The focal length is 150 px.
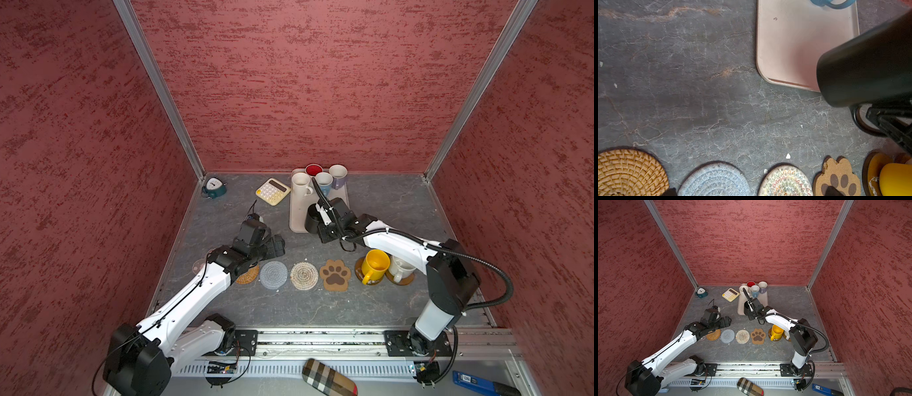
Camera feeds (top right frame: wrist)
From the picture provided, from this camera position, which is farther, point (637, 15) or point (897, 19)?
point (637, 15)

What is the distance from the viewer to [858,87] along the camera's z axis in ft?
0.60

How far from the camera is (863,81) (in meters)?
0.18

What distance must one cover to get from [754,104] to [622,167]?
0.615 feet

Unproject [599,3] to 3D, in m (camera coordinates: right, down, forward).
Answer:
(-0.201, -0.113, 0.197)

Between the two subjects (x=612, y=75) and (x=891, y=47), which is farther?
(x=612, y=75)

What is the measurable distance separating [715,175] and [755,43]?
8.44 inches

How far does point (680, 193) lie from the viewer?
0.18 m

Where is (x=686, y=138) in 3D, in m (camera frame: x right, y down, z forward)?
(-0.094, 0.053, 0.200)

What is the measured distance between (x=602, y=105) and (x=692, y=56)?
0.406ft

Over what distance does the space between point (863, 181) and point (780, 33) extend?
33.4 centimetres

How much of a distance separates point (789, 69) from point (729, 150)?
179mm

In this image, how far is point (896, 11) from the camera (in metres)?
0.52

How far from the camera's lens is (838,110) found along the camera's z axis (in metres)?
0.33

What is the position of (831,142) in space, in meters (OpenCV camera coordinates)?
(0.153, 0.085, 0.300)

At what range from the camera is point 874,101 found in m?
0.19

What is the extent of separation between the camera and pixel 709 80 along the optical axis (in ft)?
0.76

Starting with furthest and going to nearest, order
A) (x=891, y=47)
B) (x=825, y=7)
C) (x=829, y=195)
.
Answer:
(x=825, y=7), (x=891, y=47), (x=829, y=195)

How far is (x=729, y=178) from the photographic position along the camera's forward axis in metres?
0.20

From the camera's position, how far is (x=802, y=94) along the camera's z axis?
0.30 m

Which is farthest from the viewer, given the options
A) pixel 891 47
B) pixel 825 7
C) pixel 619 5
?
pixel 825 7

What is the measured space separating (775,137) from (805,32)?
218mm
